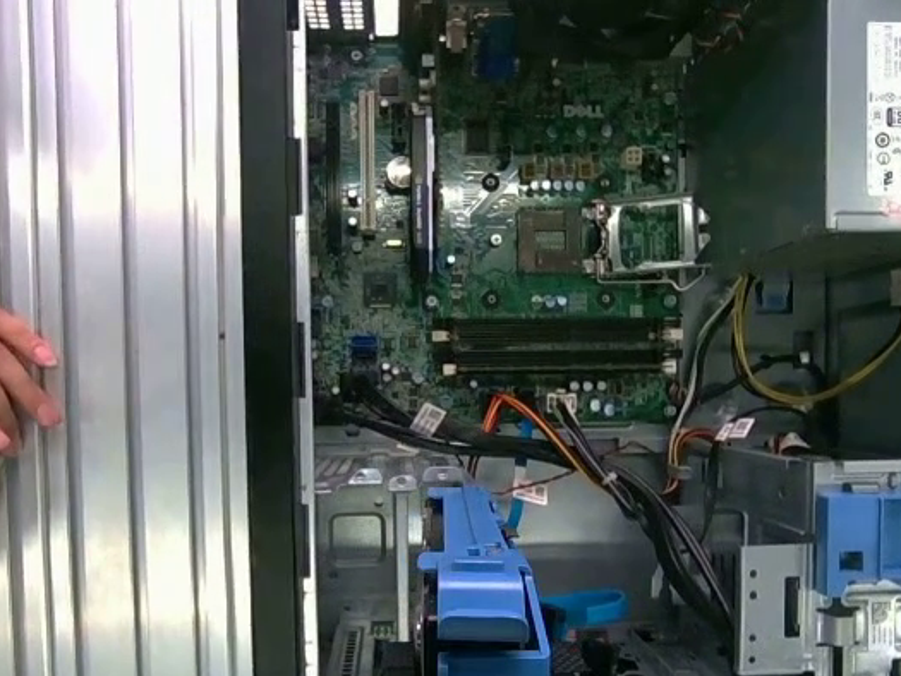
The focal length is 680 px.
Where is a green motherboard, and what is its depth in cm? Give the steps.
Position in the image: (507, 309)
Endpoints: (487, 397), (498, 78)
Span in the image = √((498 - 487)² + (397 - 78)²) = 319 px
True span ≈ 20.5 cm
Depth = focal length × true span / span in the image = 680 × 20.5 / 319 = 43.7 cm
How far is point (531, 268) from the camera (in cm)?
43.9
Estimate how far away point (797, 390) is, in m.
0.457
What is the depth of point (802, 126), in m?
0.324
